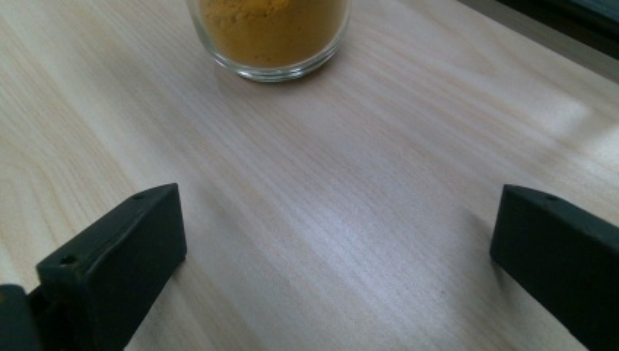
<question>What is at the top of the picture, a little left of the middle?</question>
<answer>It is a clear glass container with powder in it.</answer>
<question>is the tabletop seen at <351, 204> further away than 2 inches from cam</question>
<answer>Yes</answer>
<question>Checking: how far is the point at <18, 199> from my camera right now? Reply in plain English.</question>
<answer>I'd estimate 3.9 inches.</answer>
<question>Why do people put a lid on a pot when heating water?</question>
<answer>A lid keeps the heat in, so the water boils sooner.</answer>
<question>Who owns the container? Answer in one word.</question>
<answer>Unknown</answer>
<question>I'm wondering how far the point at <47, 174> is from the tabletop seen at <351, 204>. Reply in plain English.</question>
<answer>Straight line: 3.9 inches.</answer>
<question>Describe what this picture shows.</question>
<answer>A robot gripper's two dark fingers are open above a pale wood-grain surface, with a clear glass container of orange-brown powder near the top.</answer>
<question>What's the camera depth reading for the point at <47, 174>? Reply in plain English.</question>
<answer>Its depth is about 4.0 inches.</answer>
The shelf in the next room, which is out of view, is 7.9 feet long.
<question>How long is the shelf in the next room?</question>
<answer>The shelf in the next room is 7.9 feet long.</answer>
